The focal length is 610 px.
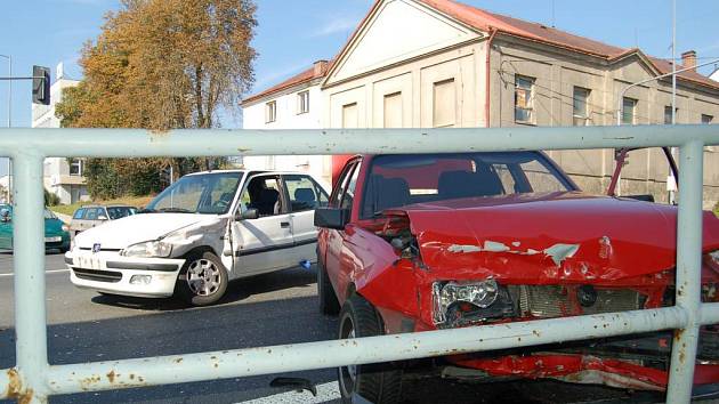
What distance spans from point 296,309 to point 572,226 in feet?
14.8

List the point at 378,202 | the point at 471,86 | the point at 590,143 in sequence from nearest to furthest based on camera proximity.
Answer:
1. the point at 590,143
2. the point at 378,202
3. the point at 471,86

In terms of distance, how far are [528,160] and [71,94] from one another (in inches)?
2322

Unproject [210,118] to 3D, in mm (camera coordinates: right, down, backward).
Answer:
(-8692, -4895, -35594)

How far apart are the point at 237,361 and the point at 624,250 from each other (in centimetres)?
178

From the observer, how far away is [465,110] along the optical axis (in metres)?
27.6

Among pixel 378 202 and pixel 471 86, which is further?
pixel 471 86

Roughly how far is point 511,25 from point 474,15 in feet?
6.85

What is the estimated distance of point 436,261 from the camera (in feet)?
8.88

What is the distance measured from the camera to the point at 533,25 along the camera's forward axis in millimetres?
33750

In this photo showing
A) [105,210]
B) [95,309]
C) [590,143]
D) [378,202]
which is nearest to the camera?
[590,143]

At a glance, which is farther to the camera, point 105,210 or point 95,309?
point 105,210

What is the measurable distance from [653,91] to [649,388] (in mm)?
34973

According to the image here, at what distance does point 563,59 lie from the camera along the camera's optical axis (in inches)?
1144

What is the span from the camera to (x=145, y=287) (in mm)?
6836

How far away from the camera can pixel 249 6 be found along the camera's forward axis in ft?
121

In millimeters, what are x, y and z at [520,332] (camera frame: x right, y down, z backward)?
(550, 445, -2078)

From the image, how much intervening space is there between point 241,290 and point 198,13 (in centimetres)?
3054

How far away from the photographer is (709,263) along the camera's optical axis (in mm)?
2803

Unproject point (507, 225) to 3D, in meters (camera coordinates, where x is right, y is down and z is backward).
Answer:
(0.69, 0.11, -2.83)

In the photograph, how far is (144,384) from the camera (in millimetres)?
1761

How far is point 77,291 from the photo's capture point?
342 inches

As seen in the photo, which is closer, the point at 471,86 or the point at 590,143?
the point at 590,143
